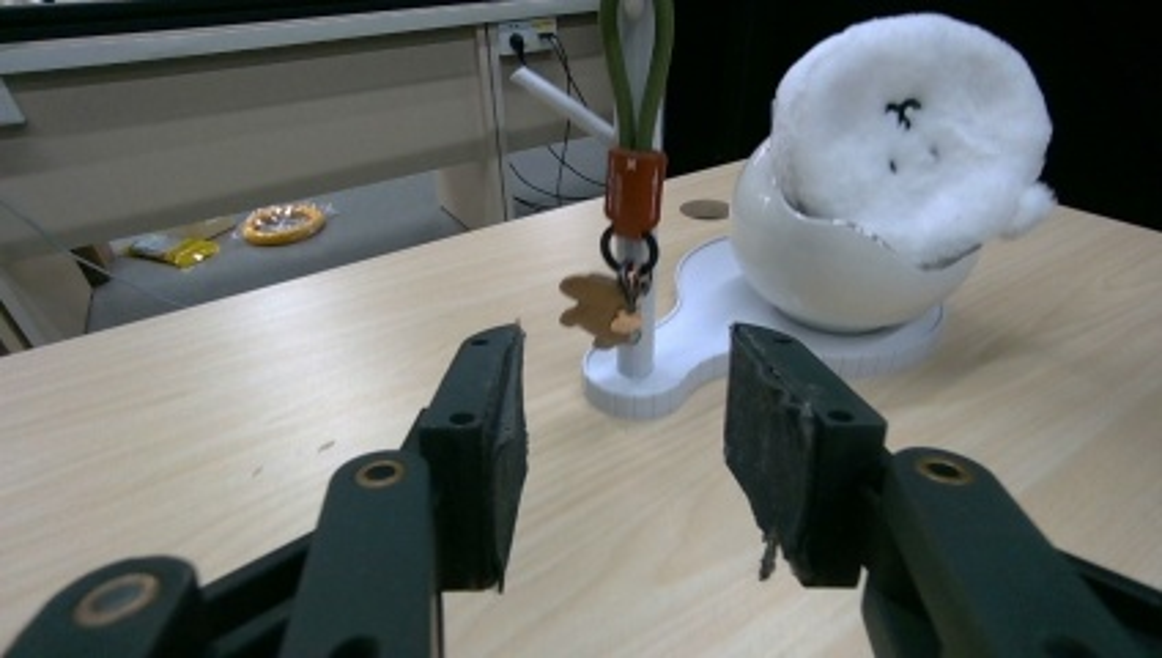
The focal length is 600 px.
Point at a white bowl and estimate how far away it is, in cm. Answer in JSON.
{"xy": [834, 278], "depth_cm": 30.0}
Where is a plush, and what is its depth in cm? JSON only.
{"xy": [913, 130], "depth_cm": 30.5}
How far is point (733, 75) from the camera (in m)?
1.324
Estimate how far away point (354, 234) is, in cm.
191.5
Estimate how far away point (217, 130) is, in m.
1.246
